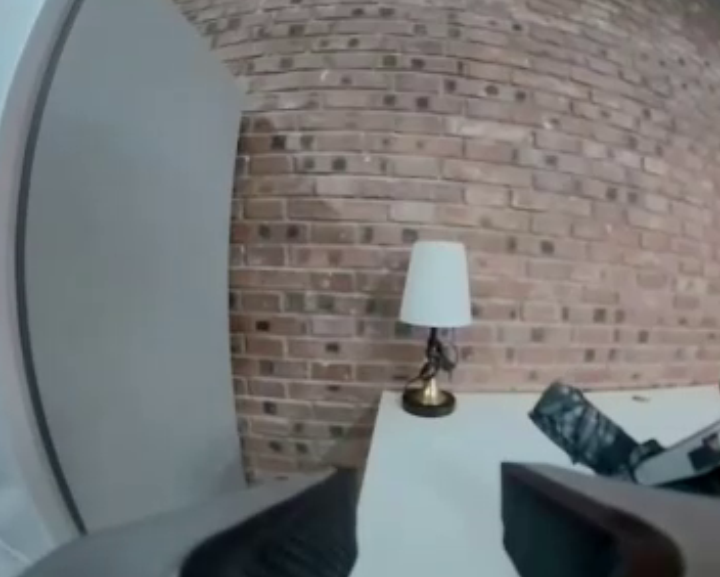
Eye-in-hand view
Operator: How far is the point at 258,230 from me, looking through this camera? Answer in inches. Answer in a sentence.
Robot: The point at 258,230 sits 30.6 inches from the camera.
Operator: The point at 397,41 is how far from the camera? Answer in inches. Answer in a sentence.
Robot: The point at 397,41 has a depth from the camera of 27.8 inches.
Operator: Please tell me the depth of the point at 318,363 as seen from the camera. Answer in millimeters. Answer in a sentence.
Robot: The point at 318,363 has a depth from the camera of 778 millimeters.
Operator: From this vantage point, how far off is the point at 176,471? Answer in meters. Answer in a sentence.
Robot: The range from the camera to the point at 176,471 is 0.493 meters.
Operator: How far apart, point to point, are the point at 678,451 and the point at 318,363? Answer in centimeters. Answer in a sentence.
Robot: The Euclidean distance from the point at 678,451 to the point at 318,363 measures 72.8 centimeters.
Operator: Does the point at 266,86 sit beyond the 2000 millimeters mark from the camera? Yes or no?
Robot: no
